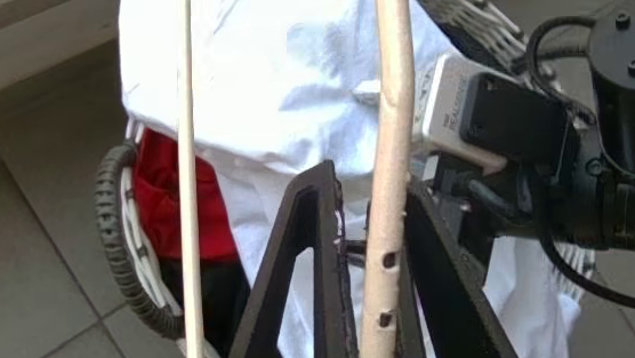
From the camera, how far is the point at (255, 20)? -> 42.9 centimeters, roughly.
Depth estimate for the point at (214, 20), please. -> It's about 43.2 centimeters away.
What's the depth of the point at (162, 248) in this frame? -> Somewhere near 49.3 centimeters.
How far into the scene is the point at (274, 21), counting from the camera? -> Somewhere near 43.0 centimeters.
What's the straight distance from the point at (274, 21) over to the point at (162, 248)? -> Estimated: 17.0 centimeters.
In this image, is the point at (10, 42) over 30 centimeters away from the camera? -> yes
